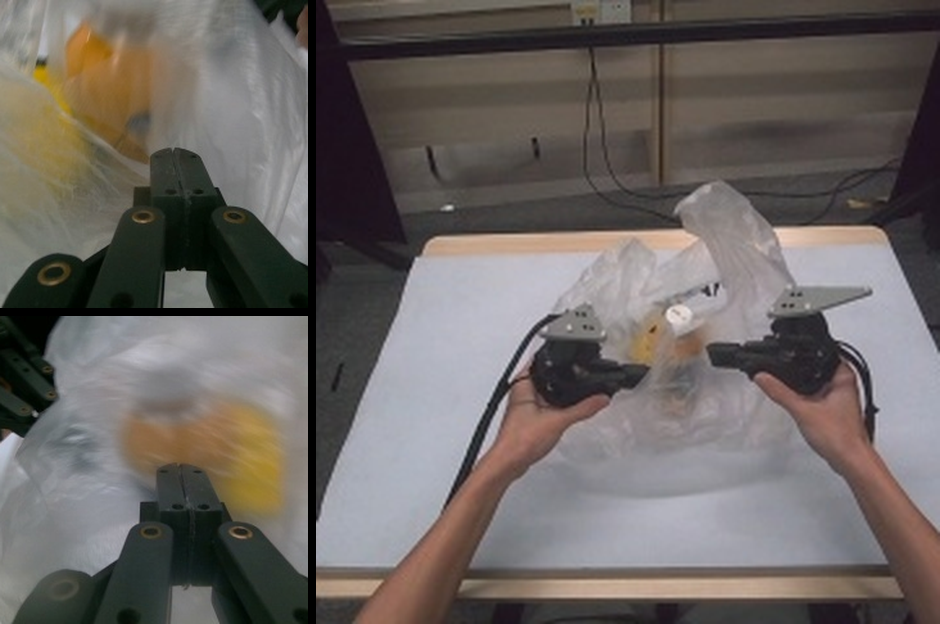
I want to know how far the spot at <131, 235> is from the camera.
Approx. 6.5 cm.
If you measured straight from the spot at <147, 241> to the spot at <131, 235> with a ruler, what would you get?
Approx. 0.4 cm.
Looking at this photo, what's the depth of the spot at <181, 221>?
Approx. 8.1 cm.
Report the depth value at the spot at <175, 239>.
Approx. 8.1 cm.
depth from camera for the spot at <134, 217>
Approx. 7.3 cm.
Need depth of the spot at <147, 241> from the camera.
Approx. 6.3 cm.
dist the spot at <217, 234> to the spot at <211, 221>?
Approx. 0.4 cm.
